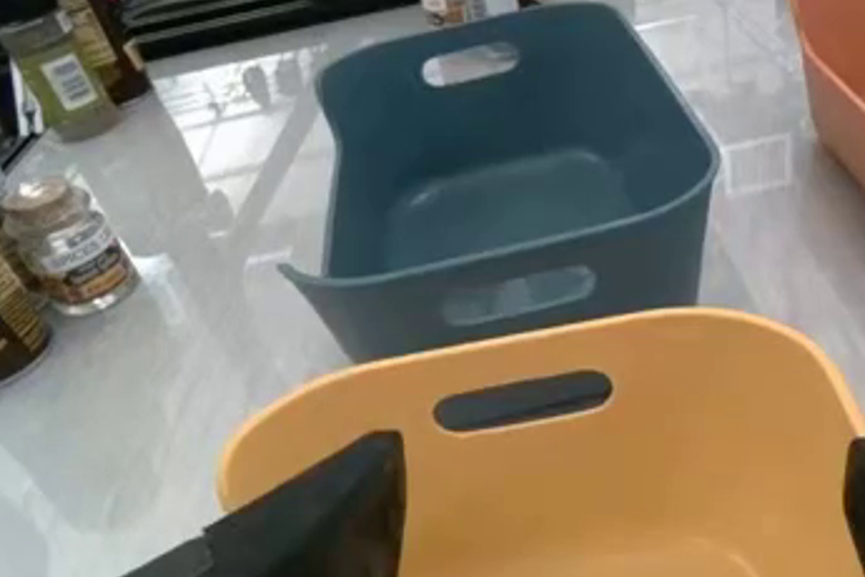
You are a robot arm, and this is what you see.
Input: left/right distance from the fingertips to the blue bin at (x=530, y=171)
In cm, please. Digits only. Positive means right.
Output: -2.3
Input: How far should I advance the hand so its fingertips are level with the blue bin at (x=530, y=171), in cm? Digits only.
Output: 33.3
